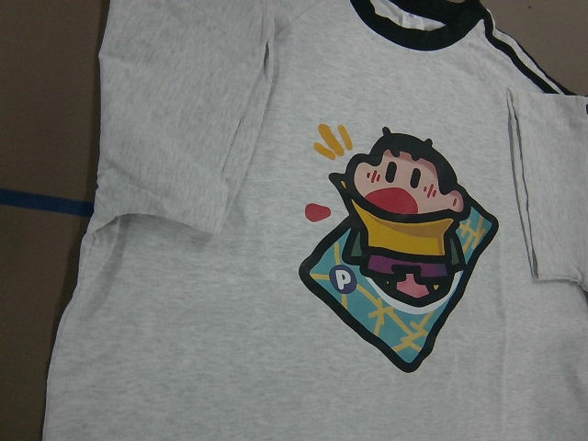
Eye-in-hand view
> which is deeper the spot at pixel column 429, row 134 or the spot at pixel column 254, row 267
Options: the spot at pixel column 429, row 134 | the spot at pixel column 254, row 267
the spot at pixel column 429, row 134
> which is deeper the spot at pixel column 174, row 348 or the spot at pixel column 341, row 359
Options: the spot at pixel column 174, row 348 | the spot at pixel column 341, row 359
the spot at pixel column 341, row 359
> which is deeper the spot at pixel column 395, row 372 or the spot at pixel column 211, row 351
Options: the spot at pixel column 395, row 372 | the spot at pixel column 211, row 351
the spot at pixel column 395, row 372
> How far does the spot at pixel column 466, row 240 lie from the point of view of this shot?
Options: 16.2 inches | 10.2 inches
16.2 inches
> What distance is there between the spot at pixel column 211, row 351 and the spot at pixel column 395, row 372?
Options: 6.2 inches | 13.0 inches
6.2 inches
